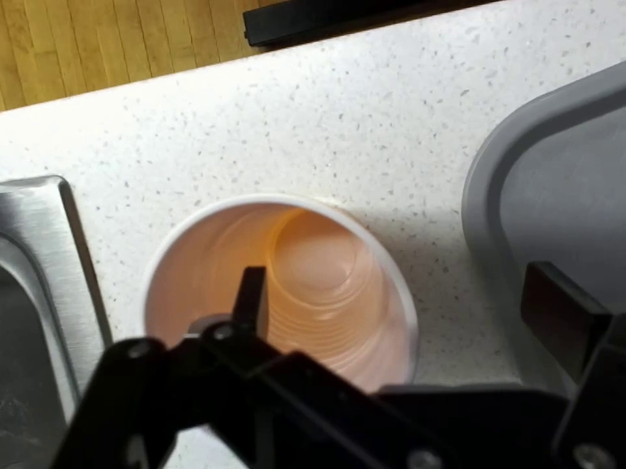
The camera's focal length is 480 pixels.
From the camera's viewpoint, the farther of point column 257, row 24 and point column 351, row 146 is point column 257, row 24.
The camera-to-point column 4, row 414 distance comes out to 468 millimetres.
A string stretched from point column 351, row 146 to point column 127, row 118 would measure 130 millimetres.
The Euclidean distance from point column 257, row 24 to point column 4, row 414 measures 865 millimetres.
